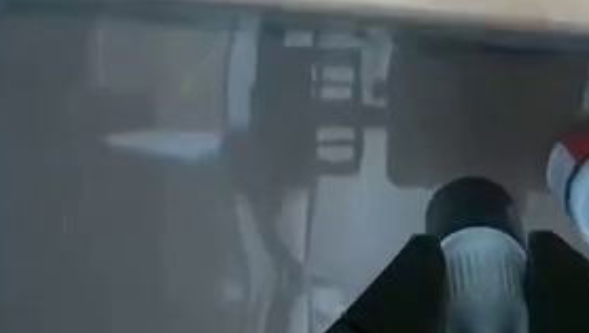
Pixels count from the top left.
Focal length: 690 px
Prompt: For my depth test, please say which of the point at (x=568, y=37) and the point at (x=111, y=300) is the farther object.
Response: the point at (x=111, y=300)

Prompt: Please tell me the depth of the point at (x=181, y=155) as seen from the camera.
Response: about 0.172 m

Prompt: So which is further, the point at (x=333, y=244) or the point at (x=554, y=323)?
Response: the point at (x=333, y=244)

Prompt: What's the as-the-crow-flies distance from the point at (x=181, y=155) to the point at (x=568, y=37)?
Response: about 0.095 m

